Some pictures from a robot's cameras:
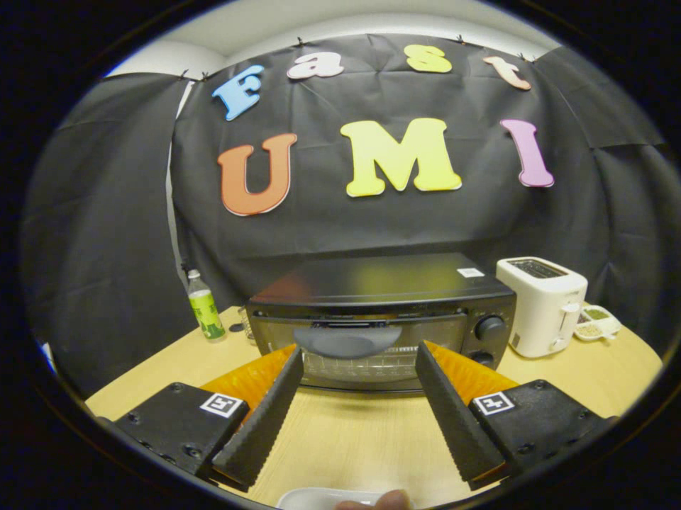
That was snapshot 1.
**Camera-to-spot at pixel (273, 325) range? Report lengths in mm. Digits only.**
259

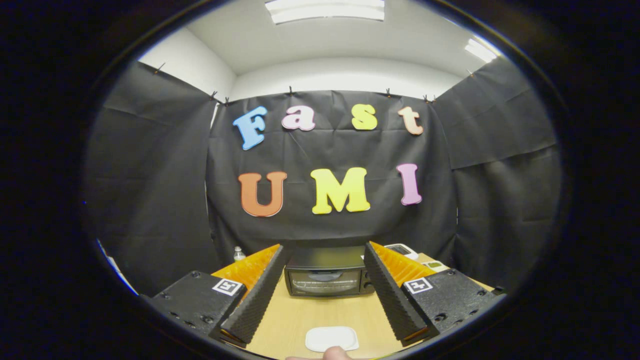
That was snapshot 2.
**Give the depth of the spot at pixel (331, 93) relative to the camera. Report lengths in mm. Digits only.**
1064

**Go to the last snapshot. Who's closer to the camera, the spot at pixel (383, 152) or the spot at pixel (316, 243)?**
spot at pixel (316, 243)

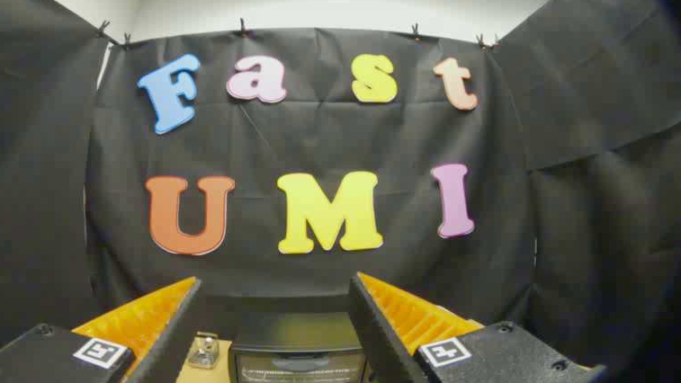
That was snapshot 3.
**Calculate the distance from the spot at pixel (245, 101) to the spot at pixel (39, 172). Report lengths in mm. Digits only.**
788

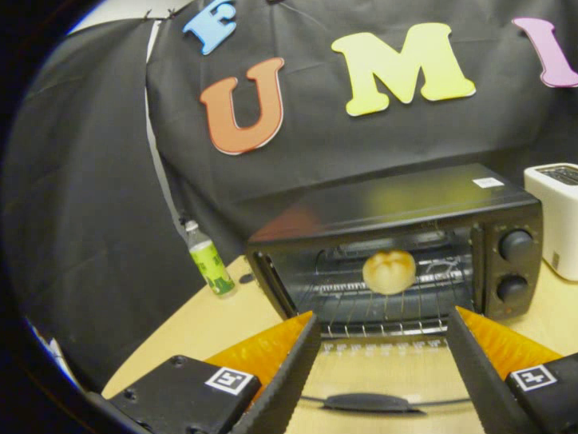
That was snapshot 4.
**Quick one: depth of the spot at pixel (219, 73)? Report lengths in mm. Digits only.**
715

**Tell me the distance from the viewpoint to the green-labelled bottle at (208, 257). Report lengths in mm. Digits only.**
535

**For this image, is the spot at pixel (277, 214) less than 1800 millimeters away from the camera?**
yes

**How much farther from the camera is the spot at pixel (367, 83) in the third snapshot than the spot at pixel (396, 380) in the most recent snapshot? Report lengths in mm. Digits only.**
861

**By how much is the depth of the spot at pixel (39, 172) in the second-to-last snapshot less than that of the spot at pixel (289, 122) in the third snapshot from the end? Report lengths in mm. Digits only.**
499

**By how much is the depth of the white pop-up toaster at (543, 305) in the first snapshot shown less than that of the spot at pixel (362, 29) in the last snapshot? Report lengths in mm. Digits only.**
293

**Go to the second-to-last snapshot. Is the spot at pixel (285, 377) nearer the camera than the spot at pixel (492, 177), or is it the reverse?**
spot at pixel (285, 377)

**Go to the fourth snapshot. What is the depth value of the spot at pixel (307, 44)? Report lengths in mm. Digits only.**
591

